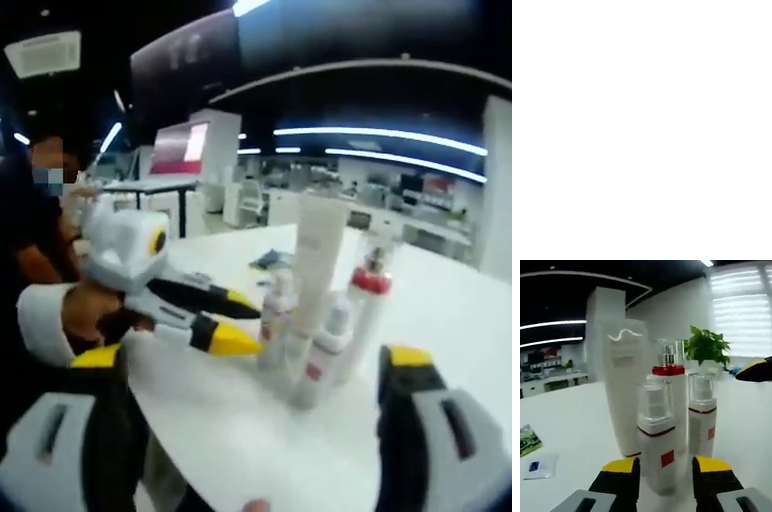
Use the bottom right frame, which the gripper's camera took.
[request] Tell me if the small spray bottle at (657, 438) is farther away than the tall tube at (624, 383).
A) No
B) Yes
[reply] A
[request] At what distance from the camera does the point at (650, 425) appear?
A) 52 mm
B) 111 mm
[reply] B
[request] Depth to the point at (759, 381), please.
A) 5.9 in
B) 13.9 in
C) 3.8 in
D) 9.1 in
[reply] A
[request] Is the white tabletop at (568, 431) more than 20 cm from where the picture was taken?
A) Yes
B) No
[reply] A
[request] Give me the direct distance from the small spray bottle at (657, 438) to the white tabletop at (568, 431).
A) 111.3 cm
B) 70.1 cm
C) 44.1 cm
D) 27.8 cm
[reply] D
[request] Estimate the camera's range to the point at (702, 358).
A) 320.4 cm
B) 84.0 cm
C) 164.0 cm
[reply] B
